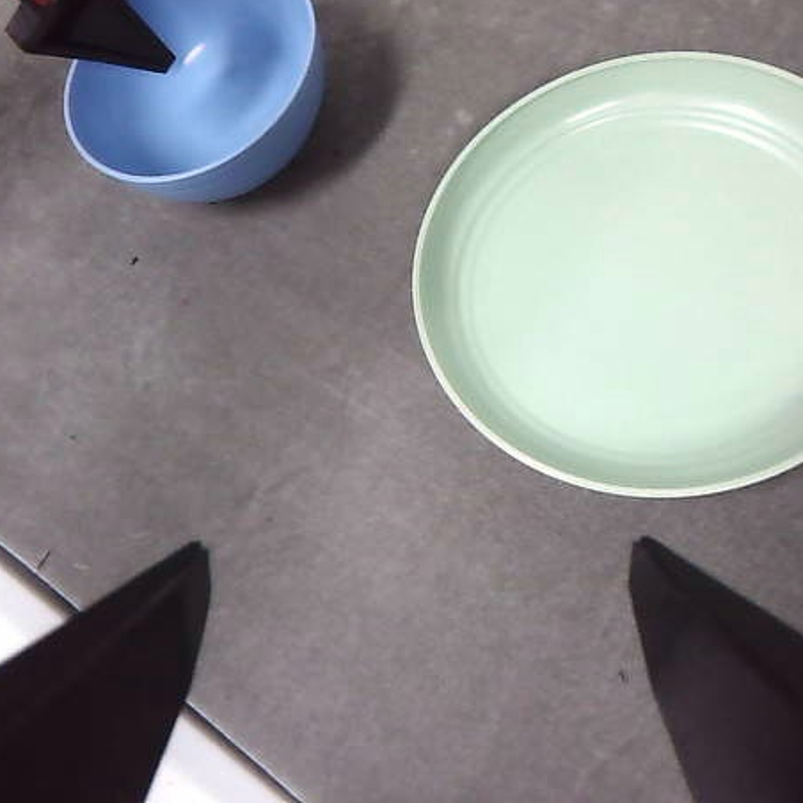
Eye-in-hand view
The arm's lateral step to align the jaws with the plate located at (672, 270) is 11.0 cm right.
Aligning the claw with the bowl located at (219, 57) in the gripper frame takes 10.8 cm left and 7.4 cm up.
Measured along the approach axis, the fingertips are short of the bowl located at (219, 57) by 36.5 cm.
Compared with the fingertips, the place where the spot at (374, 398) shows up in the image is higher.
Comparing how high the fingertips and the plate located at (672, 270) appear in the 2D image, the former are lower.
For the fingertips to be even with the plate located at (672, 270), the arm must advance 23.8 cm.
